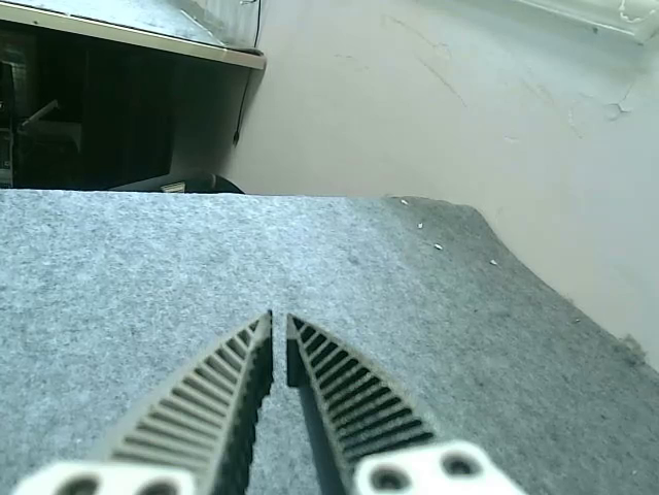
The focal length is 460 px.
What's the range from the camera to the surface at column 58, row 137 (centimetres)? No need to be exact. 135 centimetres from the camera.
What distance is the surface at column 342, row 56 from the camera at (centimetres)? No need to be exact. The depth is 83 centimetres.
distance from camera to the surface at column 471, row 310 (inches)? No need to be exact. The depth is 14 inches.
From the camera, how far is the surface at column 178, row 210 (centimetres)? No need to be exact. Roughly 37 centimetres.
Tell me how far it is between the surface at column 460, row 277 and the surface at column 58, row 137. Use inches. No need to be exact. The distance is about 53 inches.
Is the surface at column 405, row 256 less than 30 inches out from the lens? yes
